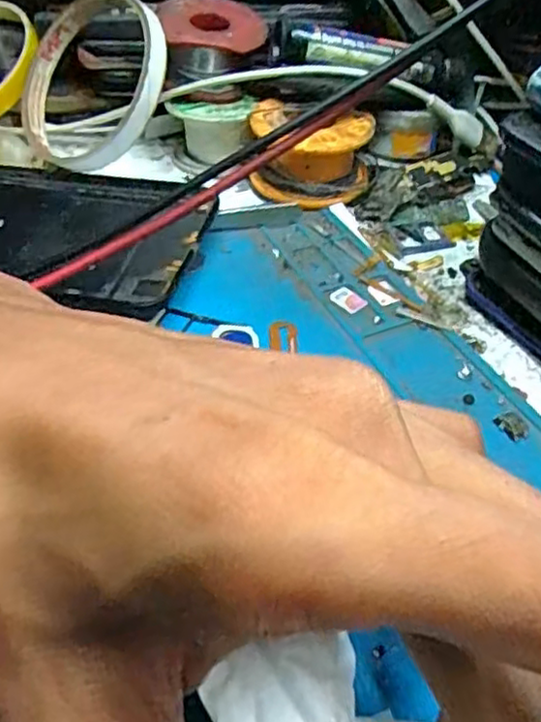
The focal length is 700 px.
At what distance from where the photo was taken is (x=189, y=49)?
0.306m

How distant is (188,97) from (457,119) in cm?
12.6

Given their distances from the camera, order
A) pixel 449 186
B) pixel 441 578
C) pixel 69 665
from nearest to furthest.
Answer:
pixel 441 578 < pixel 69 665 < pixel 449 186

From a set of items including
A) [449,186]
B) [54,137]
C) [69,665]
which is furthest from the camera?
[54,137]

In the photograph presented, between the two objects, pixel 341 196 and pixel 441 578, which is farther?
pixel 341 196

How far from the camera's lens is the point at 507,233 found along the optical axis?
22.0 centimetres

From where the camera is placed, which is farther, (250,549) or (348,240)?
(348,240)

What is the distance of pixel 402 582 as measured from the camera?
0.080 metres

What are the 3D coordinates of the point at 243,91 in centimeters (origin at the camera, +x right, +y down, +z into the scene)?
(-1.2, -12.2, 30.7)

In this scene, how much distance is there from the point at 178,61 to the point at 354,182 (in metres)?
0.097

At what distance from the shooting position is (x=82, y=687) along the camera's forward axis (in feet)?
0.345

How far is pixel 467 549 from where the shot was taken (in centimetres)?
8.0

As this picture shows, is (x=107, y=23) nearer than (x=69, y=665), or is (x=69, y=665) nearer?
(x=69, y=665)

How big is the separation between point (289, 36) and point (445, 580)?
0.270 meters

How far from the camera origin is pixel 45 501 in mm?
103

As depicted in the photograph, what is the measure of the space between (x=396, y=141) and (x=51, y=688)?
0.274 m

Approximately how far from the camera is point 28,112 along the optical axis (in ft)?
1.091

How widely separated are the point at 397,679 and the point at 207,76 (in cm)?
25.9

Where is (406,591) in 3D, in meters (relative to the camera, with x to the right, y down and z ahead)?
(0.015, 0.026, 0.080)

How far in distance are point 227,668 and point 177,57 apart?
26.4 centimetres

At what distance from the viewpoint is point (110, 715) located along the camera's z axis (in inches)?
4.15

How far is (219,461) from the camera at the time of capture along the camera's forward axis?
88 millimetres

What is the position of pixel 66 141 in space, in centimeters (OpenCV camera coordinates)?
(-10.2, -11.1, 34.6)
